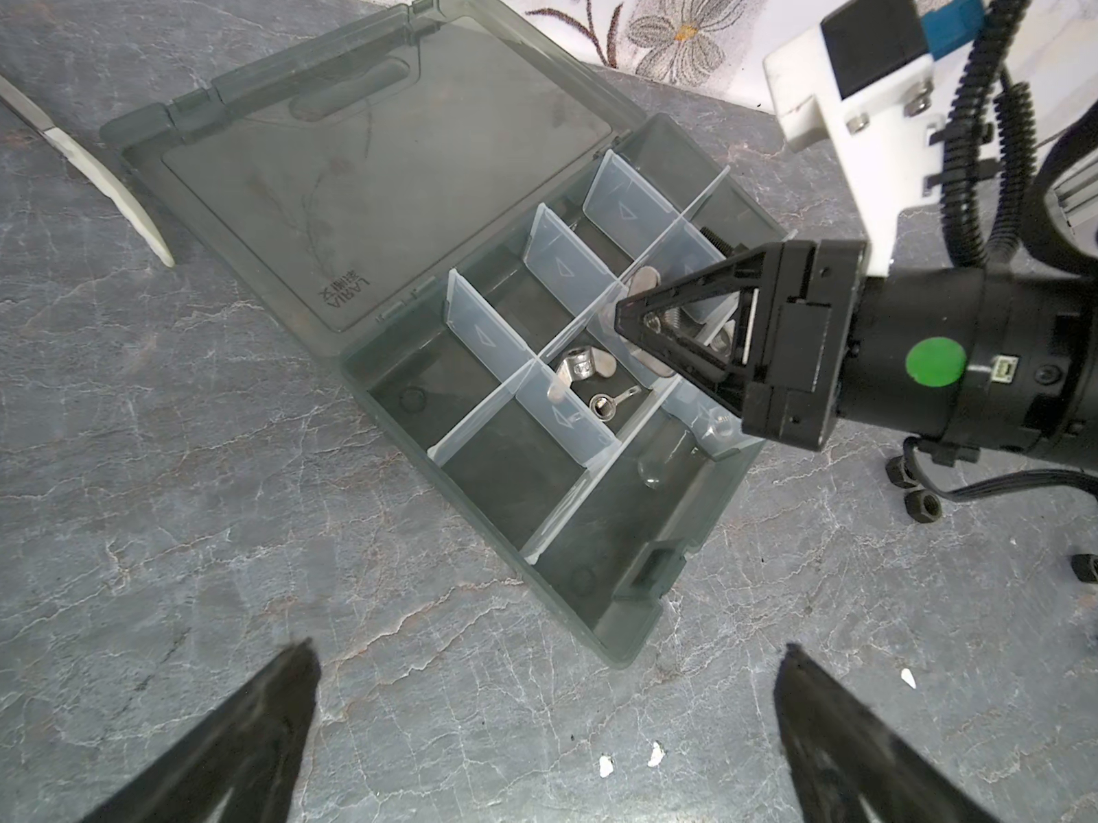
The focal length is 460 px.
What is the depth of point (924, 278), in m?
0.163
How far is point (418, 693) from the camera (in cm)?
23.1
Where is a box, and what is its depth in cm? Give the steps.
Position in the image: (431, 190)
Endpoints: (304, 42), (735, 489)
Apparent span = √((735 - 304)² + (489 - 42)²) = 621 px
Physical span ≈ 40.5 cm
Distance = focal length × physical span / apparent span = 460 × 40.5 / 621 = 30.0 cm
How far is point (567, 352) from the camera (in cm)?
30.1
